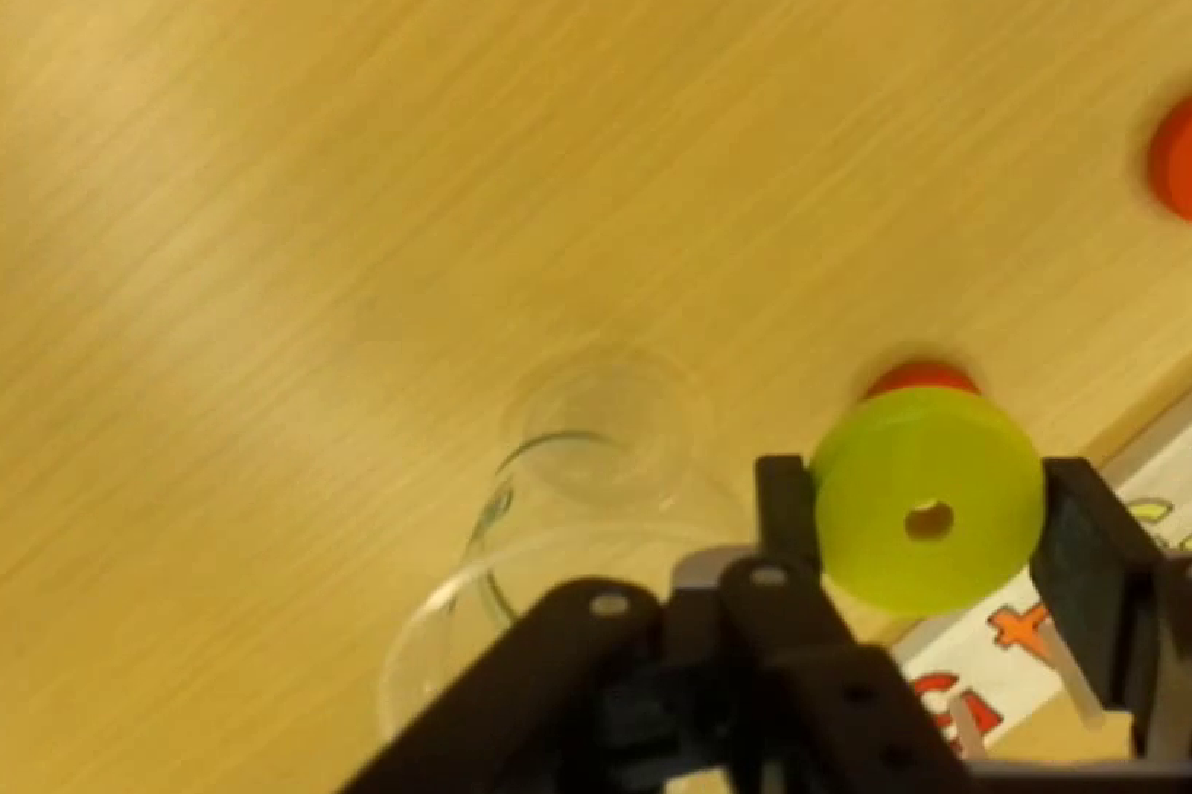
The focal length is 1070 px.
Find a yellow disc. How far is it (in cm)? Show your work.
Pixel: (927, 551)
Edges: (841, 419), (1005, 583)
Size in the image = sqrt((1005 - 841)^2 + (583 - 419)^2) = 232 px
Physical size ≈ 3.6 cm
Depth = focal length * physical size / size in the image = 1070 * 3.6 / 232 = 16.6 cm
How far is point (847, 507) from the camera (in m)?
0.162
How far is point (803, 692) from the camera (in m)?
0.097
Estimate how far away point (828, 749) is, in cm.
8.9
